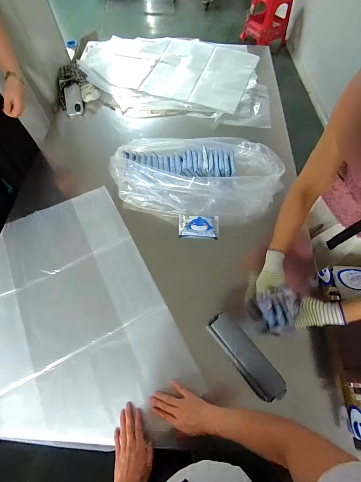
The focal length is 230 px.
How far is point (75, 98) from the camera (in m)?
1.118
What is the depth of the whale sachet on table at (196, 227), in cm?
83.0
